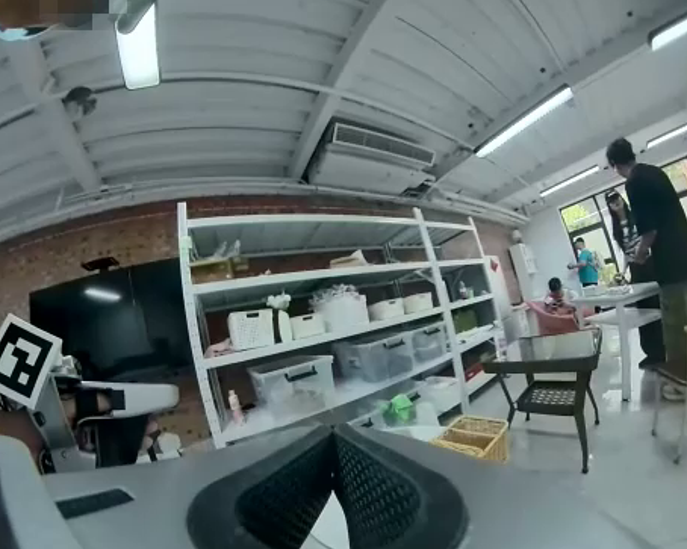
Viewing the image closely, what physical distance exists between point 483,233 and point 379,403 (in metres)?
4.039

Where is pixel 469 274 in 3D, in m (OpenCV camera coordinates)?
(1.601, -0.037, 2.724)

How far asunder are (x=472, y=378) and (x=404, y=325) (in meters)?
0.930

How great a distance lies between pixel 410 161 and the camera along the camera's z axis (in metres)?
2.469

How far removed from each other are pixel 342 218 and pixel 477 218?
360.1 centimetres

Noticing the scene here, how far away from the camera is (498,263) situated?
2817 mm

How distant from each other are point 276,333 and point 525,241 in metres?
5.840

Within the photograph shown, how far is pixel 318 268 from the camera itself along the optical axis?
7.339 feet

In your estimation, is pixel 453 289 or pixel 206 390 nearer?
pixel 206 390

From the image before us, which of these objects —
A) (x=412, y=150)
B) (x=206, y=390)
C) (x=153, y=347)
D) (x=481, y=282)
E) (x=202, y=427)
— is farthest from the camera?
(x=481, y=282)

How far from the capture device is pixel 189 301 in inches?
42.93

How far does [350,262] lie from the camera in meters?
1.691

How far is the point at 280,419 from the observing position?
3.304 ft

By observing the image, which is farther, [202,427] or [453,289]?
[453,289]

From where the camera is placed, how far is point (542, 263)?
425.1 centimetres

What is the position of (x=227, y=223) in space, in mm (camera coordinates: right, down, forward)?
(-716, -339, 1341)

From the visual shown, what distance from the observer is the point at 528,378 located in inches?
49.38

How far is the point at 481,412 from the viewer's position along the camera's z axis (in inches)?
63.90

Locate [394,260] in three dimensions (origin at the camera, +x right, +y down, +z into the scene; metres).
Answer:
(0.582, -0.163, 2.623)

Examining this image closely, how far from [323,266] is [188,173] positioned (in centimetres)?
169.6

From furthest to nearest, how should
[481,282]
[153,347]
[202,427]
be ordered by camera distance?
1. [481,282]
2. [202,427]
3. [153,347]

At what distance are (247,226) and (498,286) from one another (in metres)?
2.937

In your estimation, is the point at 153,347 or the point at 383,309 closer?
the point at 153,347
